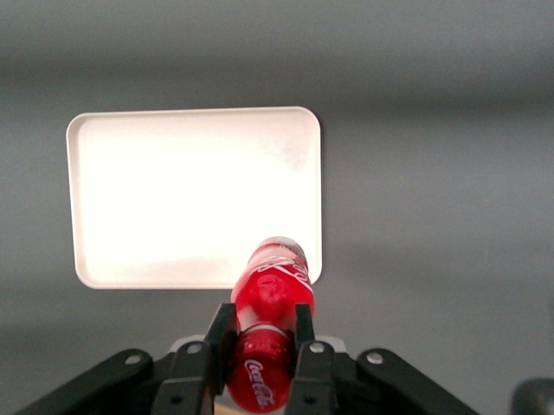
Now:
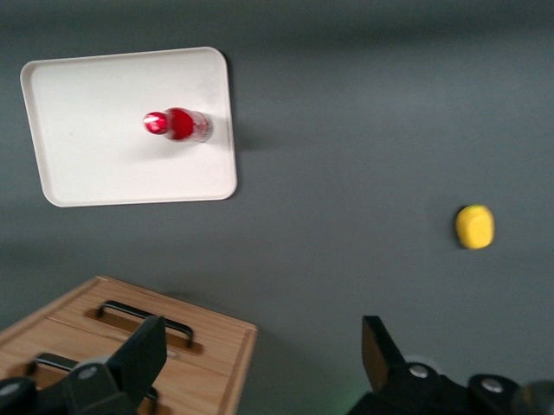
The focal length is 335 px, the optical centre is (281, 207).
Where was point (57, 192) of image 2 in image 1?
[93, 271]
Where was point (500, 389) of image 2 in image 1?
on the gripper
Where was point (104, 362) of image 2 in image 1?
on the gripper
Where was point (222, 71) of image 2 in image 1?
[312, 135]
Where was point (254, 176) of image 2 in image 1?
[344, 259]
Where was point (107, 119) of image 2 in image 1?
[167, 185]
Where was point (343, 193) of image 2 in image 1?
[450, 282]
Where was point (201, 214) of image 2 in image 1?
hidden
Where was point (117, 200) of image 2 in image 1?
[169, 282]
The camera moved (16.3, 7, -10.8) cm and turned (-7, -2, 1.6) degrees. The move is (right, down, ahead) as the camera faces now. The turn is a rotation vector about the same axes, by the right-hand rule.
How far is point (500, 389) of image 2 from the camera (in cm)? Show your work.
Match in image 1: it moves with the camera, so can't triangulate
Depth by eye ≈ 8.5 cm
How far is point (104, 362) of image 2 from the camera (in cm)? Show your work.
Match in image 1: it moves with the camera, so can't triangulate
Depth by eye ≈ 10.5 cm
